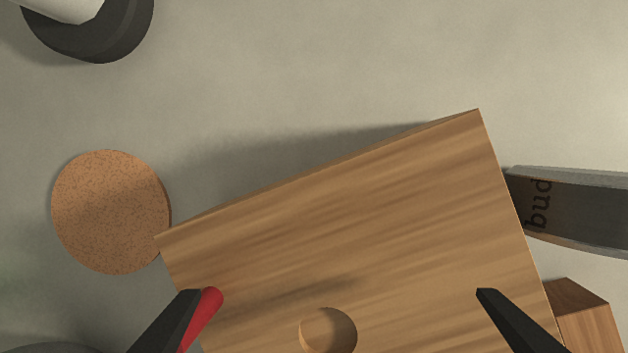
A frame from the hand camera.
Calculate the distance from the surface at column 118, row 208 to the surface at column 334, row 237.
18.4 centimeters
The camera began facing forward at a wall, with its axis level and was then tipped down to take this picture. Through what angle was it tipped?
81 deg
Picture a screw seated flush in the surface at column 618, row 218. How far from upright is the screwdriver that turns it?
28 deg
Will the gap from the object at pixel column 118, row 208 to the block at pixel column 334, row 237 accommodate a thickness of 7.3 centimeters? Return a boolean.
false
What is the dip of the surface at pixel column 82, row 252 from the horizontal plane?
0 deg
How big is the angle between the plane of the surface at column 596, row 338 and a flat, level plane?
0 deg
